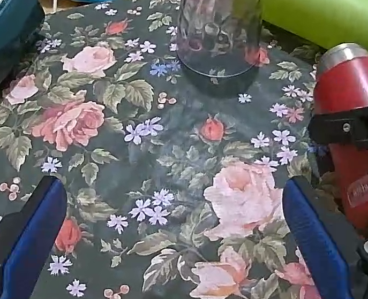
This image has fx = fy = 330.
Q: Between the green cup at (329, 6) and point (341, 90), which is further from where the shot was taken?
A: The green cup at (329, 6).
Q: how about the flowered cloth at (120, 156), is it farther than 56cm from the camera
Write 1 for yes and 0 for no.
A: 0
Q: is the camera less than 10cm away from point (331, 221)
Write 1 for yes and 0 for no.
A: 1
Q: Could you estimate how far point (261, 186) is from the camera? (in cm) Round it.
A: About 22cm.
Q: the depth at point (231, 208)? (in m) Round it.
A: About 0.21m.
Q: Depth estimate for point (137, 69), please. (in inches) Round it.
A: About 11in.
